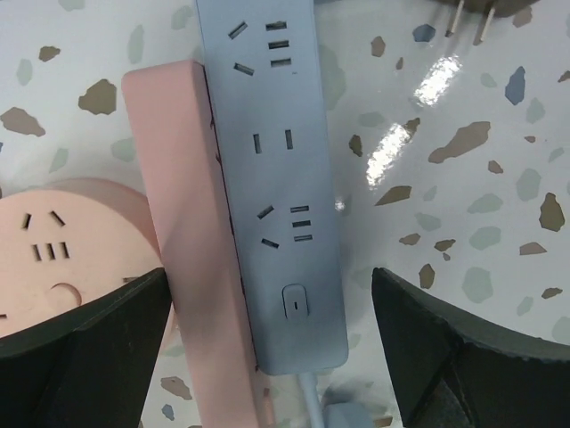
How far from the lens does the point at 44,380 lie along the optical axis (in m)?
0.070

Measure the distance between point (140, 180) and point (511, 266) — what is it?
0.195 meters

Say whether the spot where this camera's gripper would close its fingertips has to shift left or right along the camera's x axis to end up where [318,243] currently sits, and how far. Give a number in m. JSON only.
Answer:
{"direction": "right", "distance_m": 0.020}

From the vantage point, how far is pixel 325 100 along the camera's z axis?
160 mm

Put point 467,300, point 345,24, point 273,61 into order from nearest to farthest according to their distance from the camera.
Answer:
point 273,61, point 345,24, point 467,300

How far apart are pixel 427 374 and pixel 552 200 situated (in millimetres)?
134

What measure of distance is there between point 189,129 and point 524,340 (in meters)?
0.115

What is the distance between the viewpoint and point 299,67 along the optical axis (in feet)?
0.424

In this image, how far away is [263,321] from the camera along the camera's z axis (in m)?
0.154

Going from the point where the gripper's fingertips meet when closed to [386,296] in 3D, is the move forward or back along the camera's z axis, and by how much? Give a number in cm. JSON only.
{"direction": "back", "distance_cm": 2.3}

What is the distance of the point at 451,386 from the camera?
77mm

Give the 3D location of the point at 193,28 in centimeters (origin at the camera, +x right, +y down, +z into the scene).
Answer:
(-4.3, -8.4, 15.3)

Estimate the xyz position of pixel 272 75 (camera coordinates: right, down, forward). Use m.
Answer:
(-0.007, -0.053, 0.130)

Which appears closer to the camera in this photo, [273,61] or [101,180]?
[273,61]

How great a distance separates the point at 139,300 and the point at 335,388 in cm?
13.6

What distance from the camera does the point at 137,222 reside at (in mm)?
149

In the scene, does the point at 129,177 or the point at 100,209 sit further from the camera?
the point at 129,177

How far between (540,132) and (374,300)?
113 mm

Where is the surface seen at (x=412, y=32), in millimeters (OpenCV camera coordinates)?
(54, -82, 152)

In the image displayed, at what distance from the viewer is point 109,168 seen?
6.68 inches

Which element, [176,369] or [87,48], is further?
[176,369]

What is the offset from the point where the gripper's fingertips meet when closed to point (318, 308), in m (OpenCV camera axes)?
(0.020, 0.016, 0.005)

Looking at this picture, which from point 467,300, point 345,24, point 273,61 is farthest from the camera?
point 467,300

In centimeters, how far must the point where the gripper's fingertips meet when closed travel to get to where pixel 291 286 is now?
1.1

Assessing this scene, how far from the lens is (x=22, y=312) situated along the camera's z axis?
6.21 inches

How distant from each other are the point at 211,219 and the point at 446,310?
85mm

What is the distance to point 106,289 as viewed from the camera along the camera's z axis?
6.06 inches
